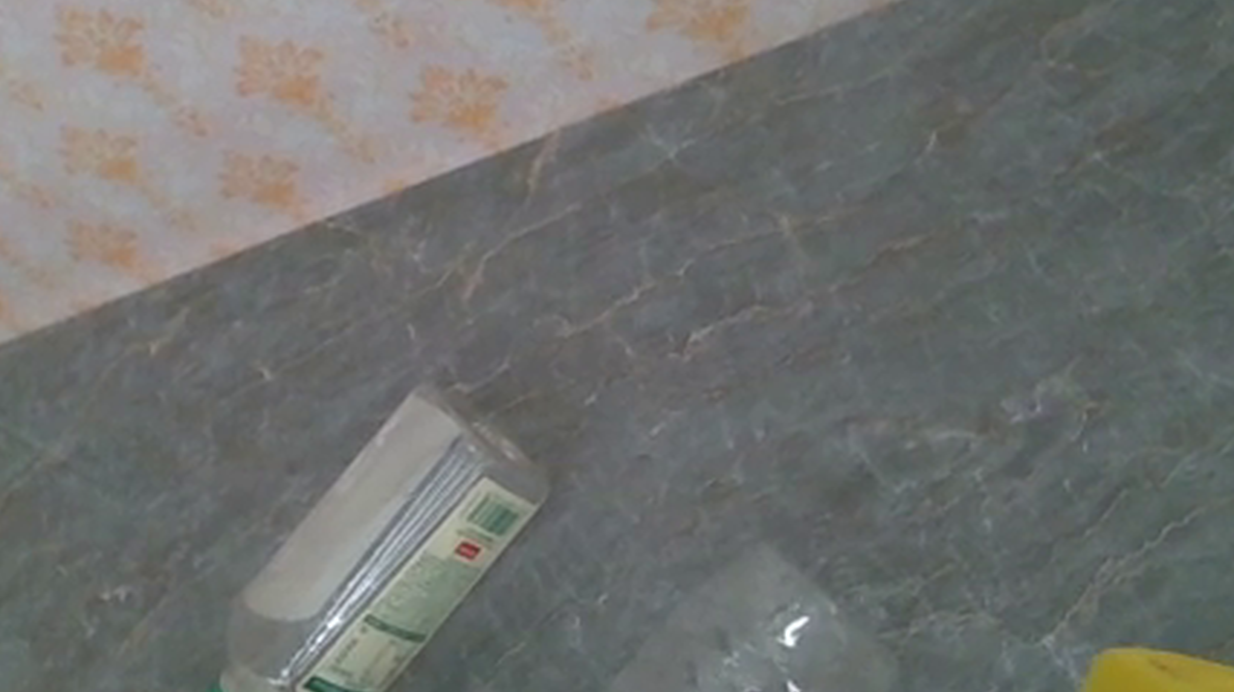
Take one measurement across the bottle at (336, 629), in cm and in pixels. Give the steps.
Real size ~ 6.8 cm
Opposite edges: (265, 569), (395, 679)
Size in pixels = sqrt((395 - 265)**2 + (679 - 569)**2) = 170 px
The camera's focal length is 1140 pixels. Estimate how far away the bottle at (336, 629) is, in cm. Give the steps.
Depth = focal length * real size / size in pixels = 1140 * 6.8 / 170 = 45.6 cm
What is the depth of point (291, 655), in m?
0.436
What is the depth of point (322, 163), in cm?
65.4
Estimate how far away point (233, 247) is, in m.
0.718
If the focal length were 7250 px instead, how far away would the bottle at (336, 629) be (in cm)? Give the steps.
Depth = focal length * real size / size in pixels = 7250 * 6.8 / 170 = 290.0 cm
